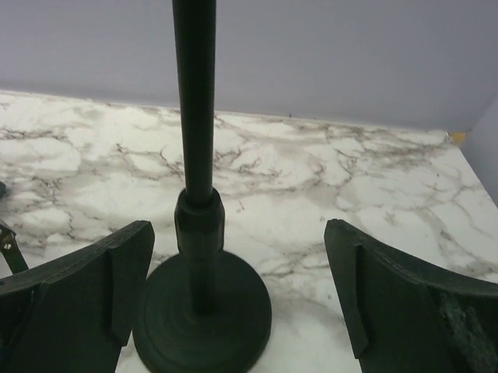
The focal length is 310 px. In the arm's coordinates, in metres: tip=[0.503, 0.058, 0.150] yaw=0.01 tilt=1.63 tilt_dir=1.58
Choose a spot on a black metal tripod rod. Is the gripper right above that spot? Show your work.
Black metal tripod rod: at (194, 15)
Spot straight below the gripper: (228, 317)
Gap right in the picture ≈ -0.018 m
Gap up in the picture ≈ -0.001 m
Picture right, in the arm's axes = (cos(yaw), sin(yaw)) = (cos(0.01), sin(0.01)) = (1.000, 0.010)
Picture up, in the arm's axes = (-sin(yaw), cos(yaw)) = (-0.010, 1.000)
Move = gap right · picture right + gap up · picture up = -0.018 · (1.000, 0.010) + (-0.001) · (-0.010, 1.000) = (-0.018, -0.001) m
Target = tip + move = (0.503, 0.058) + (-0.018, -0.001) = (0.485, 0.057) m
Distance to move = √((-0.018)² + (-0.001)²) = 0.018 m
Lined up (within 0.02 m)? 0.018 < 0.02, so yes
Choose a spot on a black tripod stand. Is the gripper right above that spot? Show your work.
Black tripod stand: at (205, 318)
Spot straight below the gripper: (228, 317)
Gap right in the picture ≈ -0.018 m
Gap up in the picture ≈ -0.002 m
Picture right, in the arm's axes = (cos(yaw), sin(yaw)) = (cos(0.01), sin(0.01)) = (1.000, 0.010)
Picture up, in the arm's axes = (-sin(yaw), cos(yaw)) = (-0.010, 1.000)
Move = gap right · picture right + gap up · picture up = -0.018 · (1.000, 0.010) + (-0.002) · (-0.010, 1.000) = (-0.018, -0.002) m
Target = tip + move = (0.503, 0.058) + (-0.018, -0.002) = (0.485, 0.056) m
Distance to move = √((-0.018)² + (-0.002)²) = 0.018 m
Lined up (within 0.02 m)? 0.018 < 0.02, so yes
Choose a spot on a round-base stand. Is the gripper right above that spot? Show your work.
Round-base stand: at (177, 341)
Spot straight below the gripper: (228, 317)
Gap right in the picture ≈ -0.036 m
Gap up in the picture ≈ -0.018 m
Picture right, in the arm's axes = (cos(yaw), sin(yaw)) = (cos(0.01), sin(0.01)) = (1.000, 0.010)
Picture up, in the arm's axes = (-sin(yaw), cos(yaw)) = (-0.010, 1.000)
Move = gap right · picture right + gap up · picture up = -0.036 · (1.000, 0.010) + (-0.018) · (-0.010, 1.000) = (-0.036, -0.018) m
Target = tip + move = (0.503, 0.058) + (-0.036, -0.018) = (0.467, 0.040) m
Distance to move = √((-0.036)² + (-0.018)²) = 0.040 m
Lined up (within 0.02 m)? 0.040 ≥ 0.02, so no
